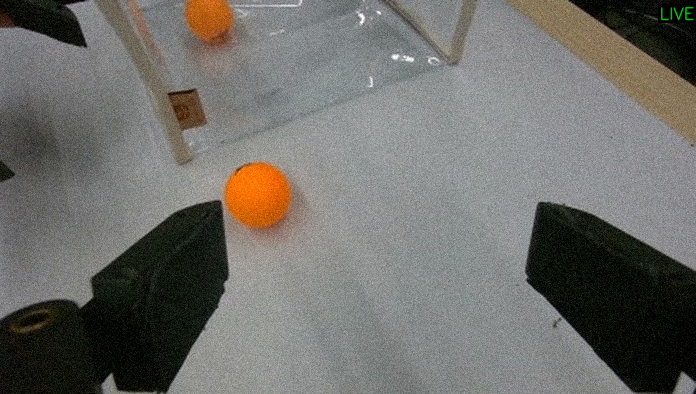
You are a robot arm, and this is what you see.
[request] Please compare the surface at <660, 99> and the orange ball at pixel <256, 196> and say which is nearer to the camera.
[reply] the orange ball at pixel <256, 196>
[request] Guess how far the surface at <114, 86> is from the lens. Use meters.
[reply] 0.296 m
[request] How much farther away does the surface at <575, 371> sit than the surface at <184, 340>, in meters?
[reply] 0.118 m
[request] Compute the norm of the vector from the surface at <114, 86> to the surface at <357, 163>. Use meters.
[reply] 0.216 m
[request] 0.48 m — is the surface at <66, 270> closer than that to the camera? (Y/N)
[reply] Y
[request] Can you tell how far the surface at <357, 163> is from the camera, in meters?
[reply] 0.259 m
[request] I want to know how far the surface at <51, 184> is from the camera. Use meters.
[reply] 0.245 m
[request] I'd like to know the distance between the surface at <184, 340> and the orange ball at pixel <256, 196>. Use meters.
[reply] 0.136 m
